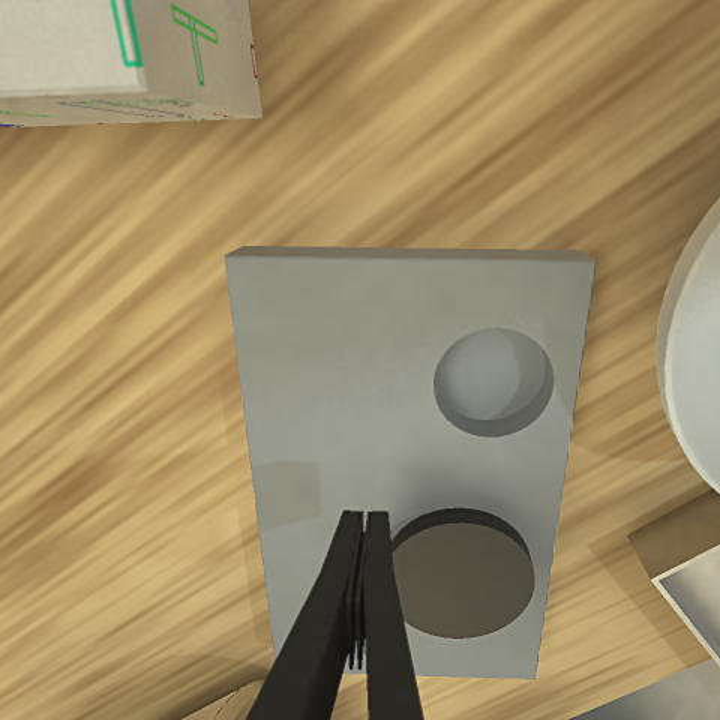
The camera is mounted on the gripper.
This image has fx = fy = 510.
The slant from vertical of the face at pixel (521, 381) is 90 deg.
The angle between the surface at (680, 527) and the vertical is 0 deg.
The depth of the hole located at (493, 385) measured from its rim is 1.0 centimetres.
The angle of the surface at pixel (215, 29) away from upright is 0 deg.
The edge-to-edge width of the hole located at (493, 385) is 3.1 centimetres.
